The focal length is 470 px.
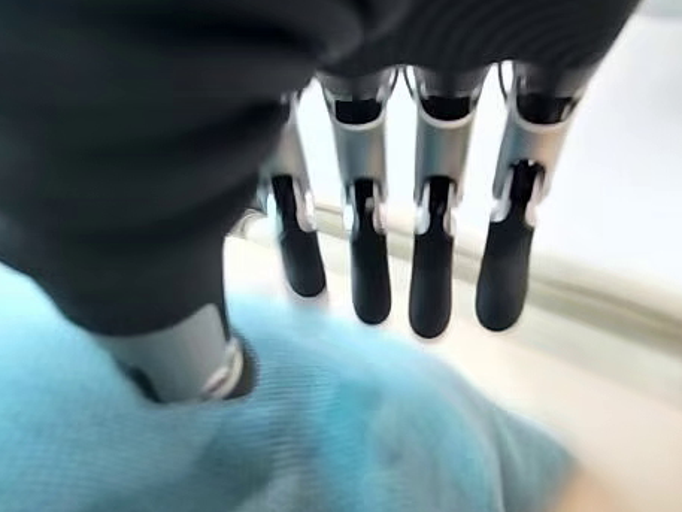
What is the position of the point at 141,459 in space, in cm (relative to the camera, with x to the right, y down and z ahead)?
(-5.3, 5.4, 12.1)

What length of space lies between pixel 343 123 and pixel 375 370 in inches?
4.12

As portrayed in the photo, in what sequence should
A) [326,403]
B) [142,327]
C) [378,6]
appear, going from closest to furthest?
[378,6] → [142,327] → [326,403]

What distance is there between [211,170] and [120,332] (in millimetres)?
51

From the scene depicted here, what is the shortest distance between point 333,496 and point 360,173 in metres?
0.102

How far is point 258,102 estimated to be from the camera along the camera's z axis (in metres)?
0.064

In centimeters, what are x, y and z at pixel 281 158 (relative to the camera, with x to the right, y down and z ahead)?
(-2.0, -3.3, 16.6)

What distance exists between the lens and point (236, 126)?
0.214 ft

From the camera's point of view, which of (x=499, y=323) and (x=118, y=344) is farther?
(x=499, y=323)

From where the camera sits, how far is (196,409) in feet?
0.465

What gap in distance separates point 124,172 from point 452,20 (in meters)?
0.052

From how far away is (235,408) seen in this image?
151mm

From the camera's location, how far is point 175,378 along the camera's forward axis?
0.123 m

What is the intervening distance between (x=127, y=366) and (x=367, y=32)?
0.098 m

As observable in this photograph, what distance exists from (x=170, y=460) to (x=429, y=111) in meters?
0.122

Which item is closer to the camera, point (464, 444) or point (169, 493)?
point (169, 493)

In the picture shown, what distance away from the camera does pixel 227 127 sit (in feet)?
0.212

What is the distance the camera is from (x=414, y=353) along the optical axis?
0.224m

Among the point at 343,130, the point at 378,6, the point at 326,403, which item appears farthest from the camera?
the point at 326,403

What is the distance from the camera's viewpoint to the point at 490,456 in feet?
0.645

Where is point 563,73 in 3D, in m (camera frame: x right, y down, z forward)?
(0.042, -0.034, 0.094)

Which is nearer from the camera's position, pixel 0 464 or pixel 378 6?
pixel 378 6

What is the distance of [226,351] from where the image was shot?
0.440ft
